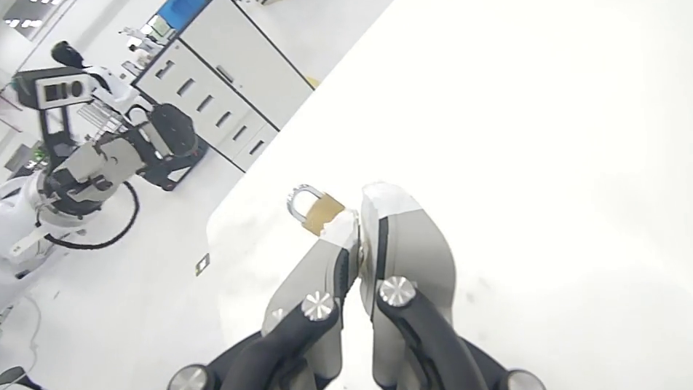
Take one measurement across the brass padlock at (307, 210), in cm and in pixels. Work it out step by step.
Actual size: about 4.1 cm
Endpoints: (298, 220), (324, 193)
Size in pixels = sqrt((324 - 298)^2 + (220 - 193)^2) = 37 px
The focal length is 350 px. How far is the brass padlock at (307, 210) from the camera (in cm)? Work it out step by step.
Distance from the camera = focal length * actual size / size in pixels = 350 * 4.1 / 37 = 38.8 cm
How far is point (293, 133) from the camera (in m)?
0.587
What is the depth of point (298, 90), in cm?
202.2
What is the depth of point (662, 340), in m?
0.159
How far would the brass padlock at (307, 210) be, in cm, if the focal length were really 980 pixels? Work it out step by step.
Distance from the camera = focal length * actual size / size in pixels = 980 * 4.1 / 37 = 108.6 cm
